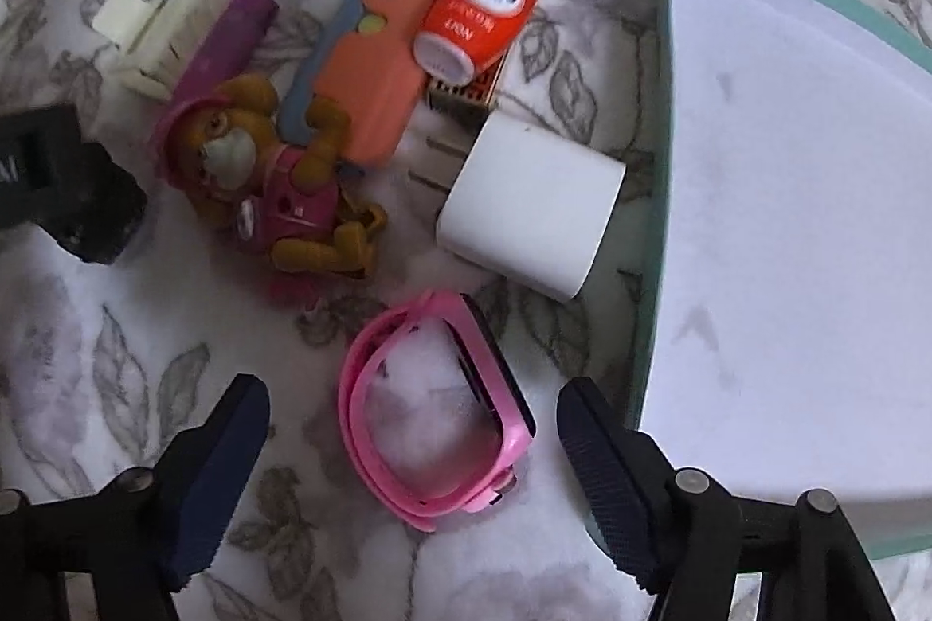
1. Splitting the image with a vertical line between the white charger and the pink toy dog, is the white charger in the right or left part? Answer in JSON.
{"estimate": "right"}
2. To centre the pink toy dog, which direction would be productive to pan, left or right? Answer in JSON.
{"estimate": "left"}
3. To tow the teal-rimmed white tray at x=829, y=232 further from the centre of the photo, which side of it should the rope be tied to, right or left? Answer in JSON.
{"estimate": "right"}
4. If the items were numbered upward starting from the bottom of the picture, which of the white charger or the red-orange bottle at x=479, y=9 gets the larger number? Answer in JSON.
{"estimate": "the red-orange bottle"}
